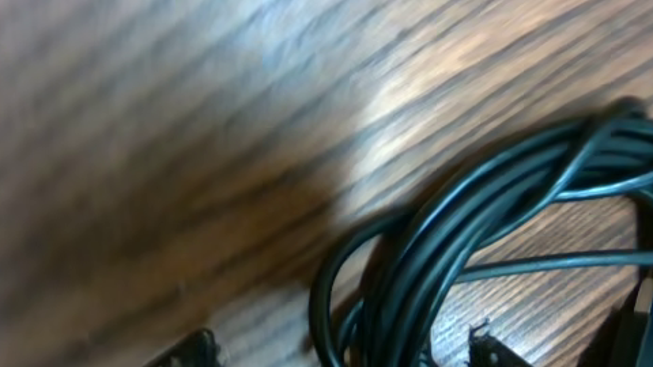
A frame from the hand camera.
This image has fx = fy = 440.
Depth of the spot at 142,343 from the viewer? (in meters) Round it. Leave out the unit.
0.10
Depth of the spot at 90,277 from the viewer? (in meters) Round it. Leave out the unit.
0.10
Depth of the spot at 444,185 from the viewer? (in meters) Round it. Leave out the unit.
0.11
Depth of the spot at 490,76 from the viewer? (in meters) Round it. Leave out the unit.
0.11
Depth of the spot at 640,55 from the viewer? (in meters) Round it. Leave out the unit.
0.12
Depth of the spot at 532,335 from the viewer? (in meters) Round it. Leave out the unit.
0.12
